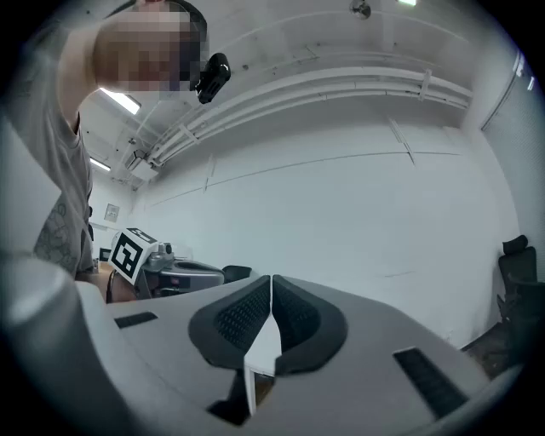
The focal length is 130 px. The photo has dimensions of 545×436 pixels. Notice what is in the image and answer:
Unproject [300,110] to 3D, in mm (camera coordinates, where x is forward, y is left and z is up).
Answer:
(1435, -363, 1414)

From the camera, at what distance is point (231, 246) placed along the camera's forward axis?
122.0 cm

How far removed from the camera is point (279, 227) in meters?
1.10

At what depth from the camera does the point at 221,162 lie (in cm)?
166.1

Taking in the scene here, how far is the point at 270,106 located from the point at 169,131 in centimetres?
160.9

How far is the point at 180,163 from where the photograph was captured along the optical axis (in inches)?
86.39

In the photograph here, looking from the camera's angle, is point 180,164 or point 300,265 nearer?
point 300,265

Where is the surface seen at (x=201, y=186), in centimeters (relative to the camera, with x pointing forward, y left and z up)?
(166.0, 101.6, 39.7)

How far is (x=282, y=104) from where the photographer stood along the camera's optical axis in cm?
108.6

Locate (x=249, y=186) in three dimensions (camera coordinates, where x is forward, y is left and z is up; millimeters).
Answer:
(1332, 247, 298)

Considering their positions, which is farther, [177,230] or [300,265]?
[177,230]

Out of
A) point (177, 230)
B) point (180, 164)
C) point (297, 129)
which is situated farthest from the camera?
point (180, 164)

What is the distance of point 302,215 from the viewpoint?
1.06m

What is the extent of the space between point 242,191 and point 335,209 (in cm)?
94.7

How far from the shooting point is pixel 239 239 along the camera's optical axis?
47.51 inches

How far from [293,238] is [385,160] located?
3.624 feet

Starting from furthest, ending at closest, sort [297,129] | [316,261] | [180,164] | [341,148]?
[180,164]
[297,129]
[341,148]
[316,261]

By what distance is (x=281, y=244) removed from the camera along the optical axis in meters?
1.05

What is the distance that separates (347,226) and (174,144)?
256.3cm

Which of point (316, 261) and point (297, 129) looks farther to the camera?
point (297, 129)

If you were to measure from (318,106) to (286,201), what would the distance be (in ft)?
4.61

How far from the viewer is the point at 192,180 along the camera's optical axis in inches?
71.22

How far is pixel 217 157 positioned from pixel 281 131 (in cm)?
99.4
